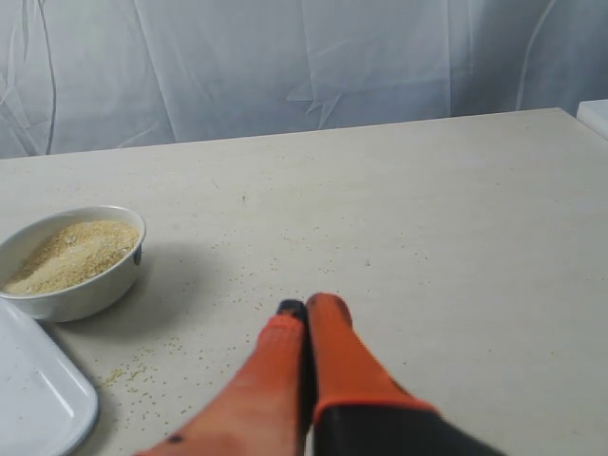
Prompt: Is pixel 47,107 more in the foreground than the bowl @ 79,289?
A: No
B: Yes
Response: A: No

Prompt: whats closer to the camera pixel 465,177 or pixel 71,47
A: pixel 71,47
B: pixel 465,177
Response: B: pixel 465,177

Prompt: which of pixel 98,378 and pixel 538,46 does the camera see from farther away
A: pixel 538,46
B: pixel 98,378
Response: A: pixel 538,46

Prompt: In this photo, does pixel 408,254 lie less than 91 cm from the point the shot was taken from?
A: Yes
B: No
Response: A: Yes

